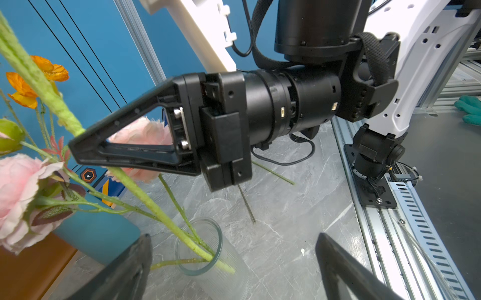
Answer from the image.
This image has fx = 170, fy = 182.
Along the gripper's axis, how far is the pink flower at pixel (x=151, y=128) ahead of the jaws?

About 8.0 centimeters

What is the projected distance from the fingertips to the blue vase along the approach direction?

About 18.7 centimeters

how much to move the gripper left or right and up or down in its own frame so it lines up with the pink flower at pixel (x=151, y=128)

7.2 centimeters to the left, 3.4 centimeters up

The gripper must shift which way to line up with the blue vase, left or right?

Left

